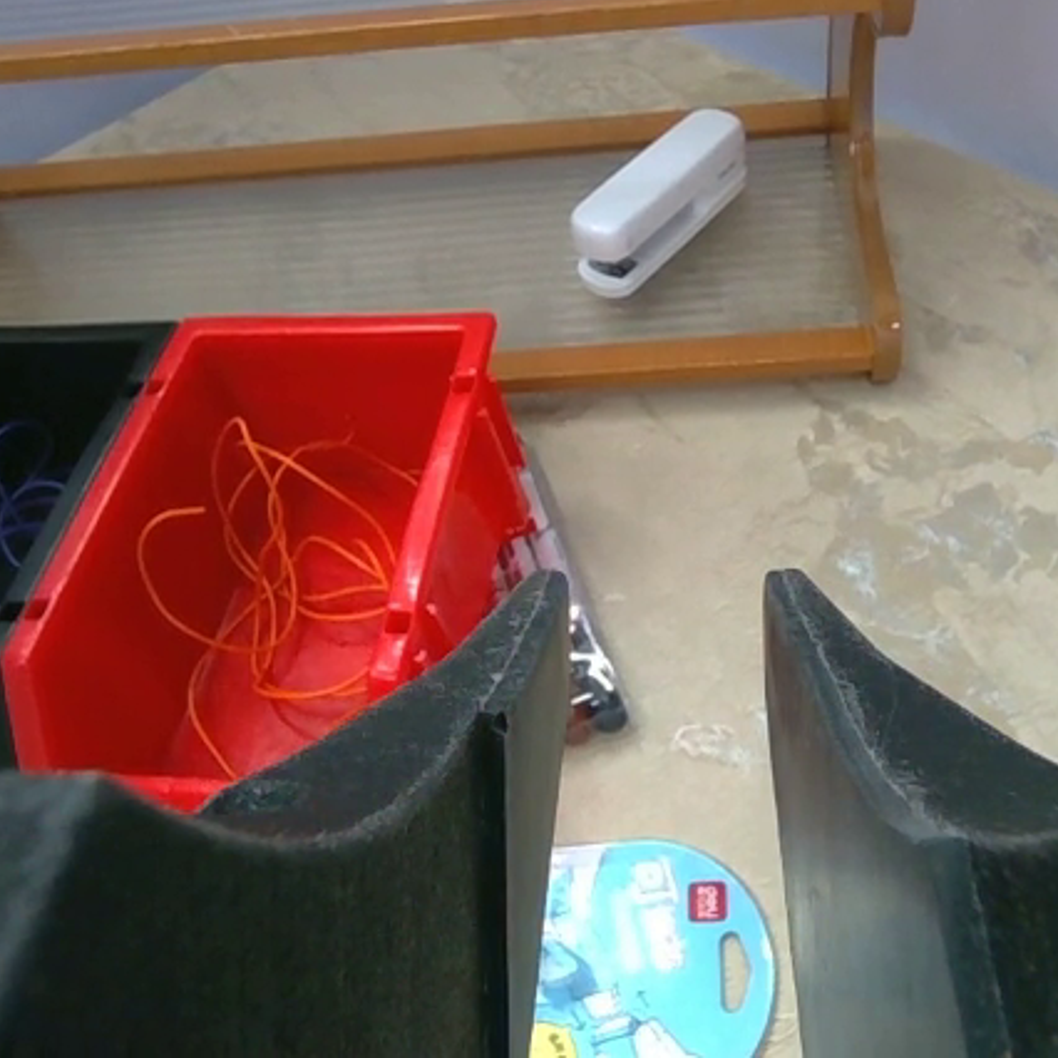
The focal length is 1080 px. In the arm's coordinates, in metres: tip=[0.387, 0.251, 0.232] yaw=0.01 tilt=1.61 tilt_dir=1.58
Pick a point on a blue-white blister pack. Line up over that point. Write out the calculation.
Blue-white blister pack: pixel (644, 902)
Where the gripper would land: (736, 1019)
Error right in the image ≈ -0.028 m
Error up in the image ≈ 0.034 m
Image right, in the arm's axes = (cos(yaw), sin(yaw)) = (cos(0.01), sin(0.01)) = (1.000, 0.010)
Image up, in the arm's axes = (-sin(yaw), cos(yaw)) = (-0.010, 1.000)
Move = error right × image right + error up × image up = -0.028 × (1.000, 0.010) + 0.034 × (-0.010, 1.000) = (-0.028, 0.034) m
Goal = tip + move = (0.387, 0.251) + (-0.028, 0.034) = (0.359, 0.285) m
Distance to move = √((-0.028)² + 0.034²) = 0.044 m
Lined up before the move (within 0.02 m)? 0.044 ≥ 0.02, so no
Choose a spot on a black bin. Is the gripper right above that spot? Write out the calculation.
Black bin: pixel (8, 393)
Where the gripper would land: (736, 1019)
Error right in the image ≈ -0.274 m
Error up in the image ≈ 0.214 m
Image right, in the arm's axes = (cos(yaw), sin(yaw)) = (cos(0.01), sin(0.01)) = (1.000, 0.010)
Image up, in the arm's axes = (-sin(yaw), cos(yaw)) = (-0.010, 1.000)
Move = error right × image right + error up × image up = -0.274 × (1.000, 0.010) + 0.214 × (-0.010, 1.000) = (-0.276, 0.211) m
Goal = tip + move = (0.387, 0.251) + (-0.276, 0.211) = (0.111, 0.462) m
Distance to move = √((-0.276)² + 0.211²) = 0.347 m
Lined up (within 0.02 m)? 0.347 ≥ 0.02, so no
